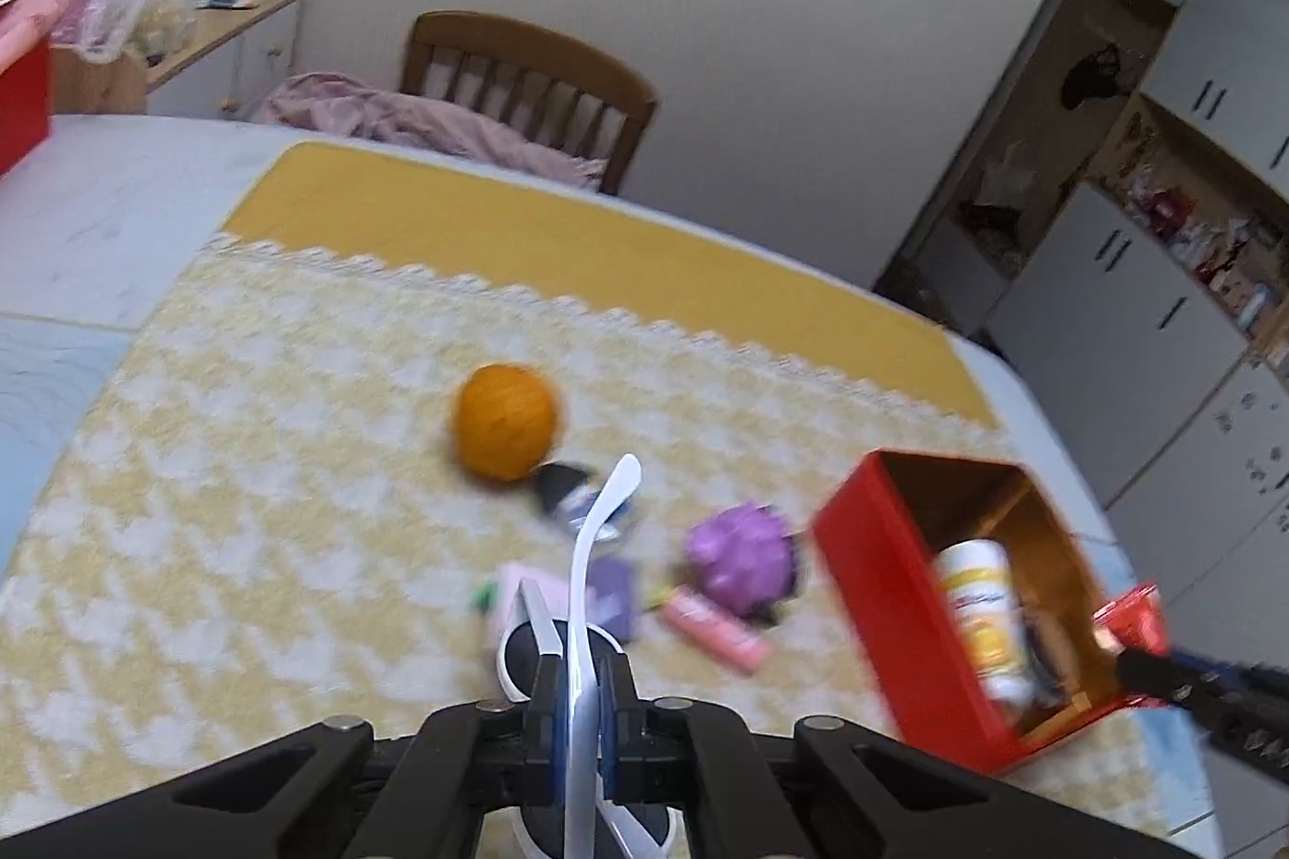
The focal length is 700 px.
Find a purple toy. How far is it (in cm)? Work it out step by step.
Pixel: (743, 559)
Edge pixels: (725, 510), (766, 609)
Size in the image = sqrt((766 - 725)**2 + (609 - 510)**2) = 107 px
Actual size ~ 5.0 cm
Distance from the camera = focal length * actual size / size in the image = 700 * 5.0 / 107 = 32.7 cm
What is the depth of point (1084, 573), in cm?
37.1
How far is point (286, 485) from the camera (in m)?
0.296
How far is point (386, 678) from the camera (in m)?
0.257
